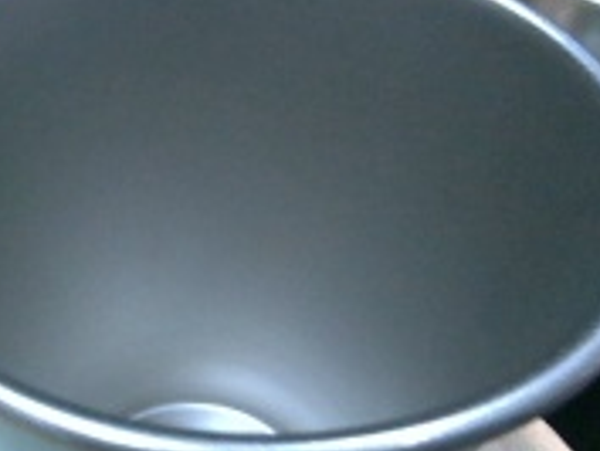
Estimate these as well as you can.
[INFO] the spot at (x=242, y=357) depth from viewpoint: 0.139 m
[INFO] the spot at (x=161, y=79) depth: 0.102 m
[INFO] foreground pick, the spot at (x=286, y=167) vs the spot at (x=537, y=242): The spot at (x=537, y=242)
